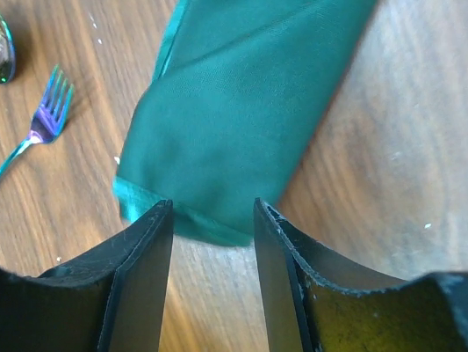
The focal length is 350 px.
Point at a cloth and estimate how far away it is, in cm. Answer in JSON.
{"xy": [267, 23], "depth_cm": 16.1}
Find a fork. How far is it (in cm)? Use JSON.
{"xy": [48, 120], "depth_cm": 22.2}
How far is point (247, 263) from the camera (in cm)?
19.1
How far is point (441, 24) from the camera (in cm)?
14.6
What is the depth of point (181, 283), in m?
0.208
